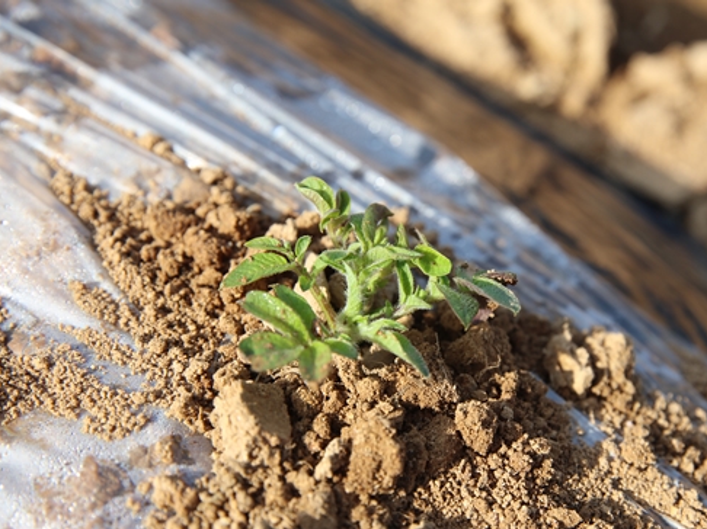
- Report the depth value at the young plant sprout. Measure in cm. A rough figure will do. Number only.
= 33
- Actual length of the young plant sprout, please. Measure in cm. A rough figure will do. Number only.
= 10
- Measure the straight-line distance from the green leaf at (256, 269) to the young plant sprout at (362, 288). Measure in cm. A rough figure will do. Number only.
= 4
